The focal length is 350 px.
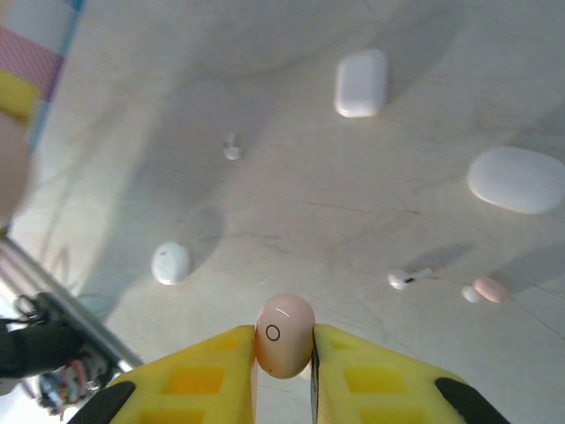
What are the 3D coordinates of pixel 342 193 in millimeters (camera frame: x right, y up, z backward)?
(59, 19, -321)

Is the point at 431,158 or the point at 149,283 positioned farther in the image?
the point at 149,283

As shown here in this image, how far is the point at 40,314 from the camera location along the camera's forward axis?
513 millimetres

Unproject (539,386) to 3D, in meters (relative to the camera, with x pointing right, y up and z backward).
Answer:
(0.178, -0.118, -0.235)

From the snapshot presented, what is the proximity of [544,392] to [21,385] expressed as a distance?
0.666 metres

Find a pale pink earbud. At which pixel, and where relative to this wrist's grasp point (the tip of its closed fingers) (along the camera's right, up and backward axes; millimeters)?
(284, 332), offset (0, 6, 9)

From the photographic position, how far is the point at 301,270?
1.086 feet

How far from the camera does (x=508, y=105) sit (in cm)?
26.4

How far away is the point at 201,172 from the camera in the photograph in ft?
1.338

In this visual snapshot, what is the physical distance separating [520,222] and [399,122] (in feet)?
0.403

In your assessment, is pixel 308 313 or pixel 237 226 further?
pixel 237 226

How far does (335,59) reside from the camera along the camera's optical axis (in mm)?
340

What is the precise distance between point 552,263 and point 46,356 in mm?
539

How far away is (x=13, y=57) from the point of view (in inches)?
22.86

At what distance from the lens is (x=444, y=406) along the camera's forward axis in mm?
55

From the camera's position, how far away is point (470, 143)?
27.3cm

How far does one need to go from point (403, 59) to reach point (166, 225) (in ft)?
1.033

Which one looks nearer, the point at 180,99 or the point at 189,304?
the point at 189,304

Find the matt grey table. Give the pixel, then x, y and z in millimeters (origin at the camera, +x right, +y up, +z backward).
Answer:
(353,221), at (68, -7, -312)
